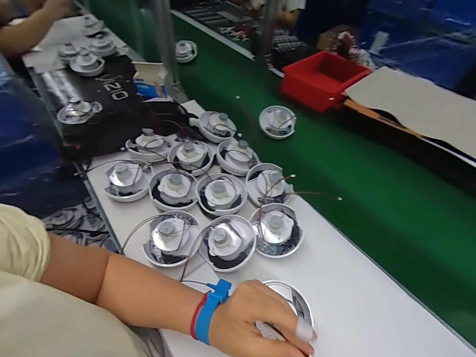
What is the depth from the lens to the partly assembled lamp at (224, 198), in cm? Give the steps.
Opposite edges: (196, 195), (247, 195)
Actual size across the view ~ 10.9 cm
Size in the image = 247 - 196 = 51 px
Focal length ~ 220 px
Depth = focal length * actual size / size in the image = 220 * 10.9 / 51 = 47.0 cm
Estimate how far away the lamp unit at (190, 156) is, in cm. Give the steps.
Opposite edges: (172, 147), (211, 165)
Actual size across the view ~ 10.5 cm
Size in the image = sqrt((211 - 172)**2 + (165 - 147)**2) = 43 px
Depth = focal length * actual size / size in the image = 220 * 10.5 / 43 = 53.7 cm
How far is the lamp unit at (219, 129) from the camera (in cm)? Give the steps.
Opposite edges: (198, 127), (236, 127)
Actual size across the view ~ 10.4 cm
Size in the image = 236 - 198 = 38 px
Depth = focal length * actual size / size in the image = 220 * 10.4 / 38 = 60.2 cm
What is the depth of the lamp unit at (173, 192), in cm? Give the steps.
Opposite edges: (149, 189), (196, 189)
Actual size across the view ~ 9.9 cm
Size in the image = 196 - 149 = 47 px
Depth = focal length * actual size / size in the image = 220 * 9.9 / 47 = 46.3 cm
